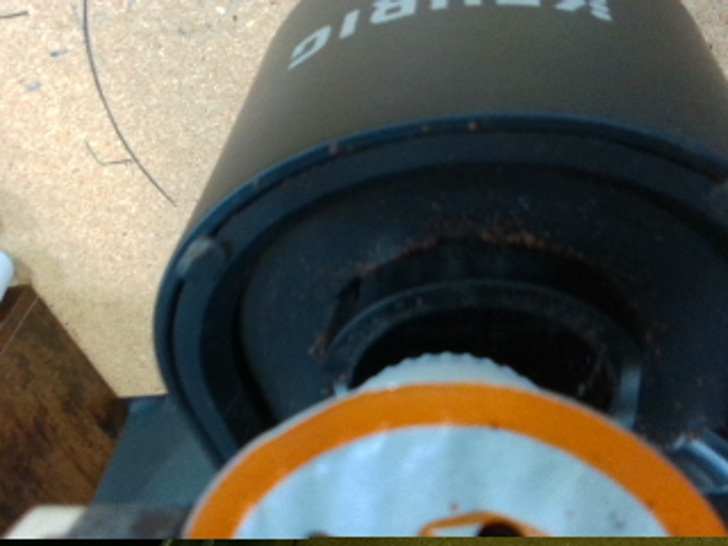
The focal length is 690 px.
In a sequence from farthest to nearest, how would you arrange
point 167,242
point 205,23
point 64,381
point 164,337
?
point 64,381 > point 167,242 > point 205,23 > point 164,337

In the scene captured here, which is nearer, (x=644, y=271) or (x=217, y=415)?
(x=644, y=271)

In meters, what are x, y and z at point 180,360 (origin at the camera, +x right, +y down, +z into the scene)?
(-0.036, 0.016, 0.129)

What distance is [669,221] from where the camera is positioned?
0.352 feet

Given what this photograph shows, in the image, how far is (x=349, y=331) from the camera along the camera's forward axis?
4.74 inches

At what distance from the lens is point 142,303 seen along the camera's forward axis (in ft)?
1.751

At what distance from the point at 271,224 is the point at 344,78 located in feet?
0.083

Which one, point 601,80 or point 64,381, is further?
point 64,381

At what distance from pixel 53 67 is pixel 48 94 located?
0.019 meters

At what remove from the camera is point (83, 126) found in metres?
0.429

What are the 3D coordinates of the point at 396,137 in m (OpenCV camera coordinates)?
(0.003, -0.018, 0.093)

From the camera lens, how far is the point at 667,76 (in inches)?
4.15

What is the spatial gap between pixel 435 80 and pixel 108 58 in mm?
350

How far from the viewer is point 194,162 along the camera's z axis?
43.9 centimetres

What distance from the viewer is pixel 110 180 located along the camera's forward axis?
17.93 inches

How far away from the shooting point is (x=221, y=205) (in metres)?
0.103

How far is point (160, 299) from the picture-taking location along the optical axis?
0.118 metres

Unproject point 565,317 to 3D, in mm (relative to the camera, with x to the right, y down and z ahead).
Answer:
(31, 7, 113)

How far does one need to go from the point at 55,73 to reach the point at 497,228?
37.3 centimetres

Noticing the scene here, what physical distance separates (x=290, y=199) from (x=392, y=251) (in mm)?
24

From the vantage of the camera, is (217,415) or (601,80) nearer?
(601,80)

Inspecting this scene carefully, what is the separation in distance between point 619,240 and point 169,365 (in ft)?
0.270

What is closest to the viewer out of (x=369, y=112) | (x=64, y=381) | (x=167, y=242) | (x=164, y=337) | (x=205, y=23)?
(x=369, y=112)
